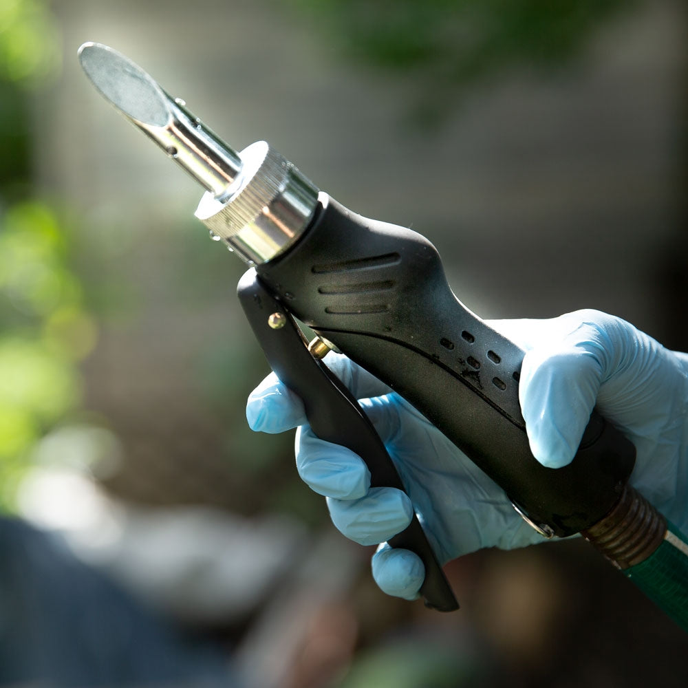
How far is the black plastic nozzle body @ (441, 358) away from the metal nozzle tip @ (125, 84)?
Answer: 132 mm
How far is the knurled metal collar @ (261, 206) away from the spot at pixel (351, 517)?
Answer: 123 mm
How far is the spot at pixel (686, 559) away from the spot at pixel (314, 262)?
Answer: 161 mm
From where this photo was taken, how far away is the black plastic nozzle body?
Answer: 376 mm or so.
depth of the spot at pixel (351, 517)
Answer: Its depth is about 412 mm.
What depth would a depth sensor at the camera report for the metal nozzle tip?
Answer: Maybe 335 mm.
